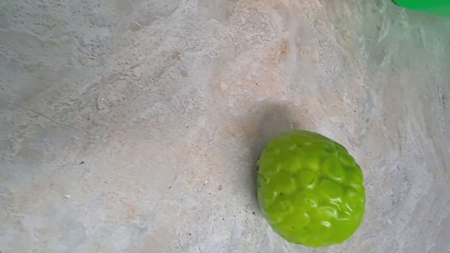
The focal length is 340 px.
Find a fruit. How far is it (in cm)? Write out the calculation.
Position in the image: (309, 175)
Edges: (257, 188), (363, 188)
Apparent size = 363 - 257 = 106 px
Real size ≈ 6.6 cm
Distance = focal length · real size / apparent size = 340 · 6.6 / 106 = 21.2 cm
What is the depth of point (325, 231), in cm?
21.4
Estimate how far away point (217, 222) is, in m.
0.24
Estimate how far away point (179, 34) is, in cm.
24.1
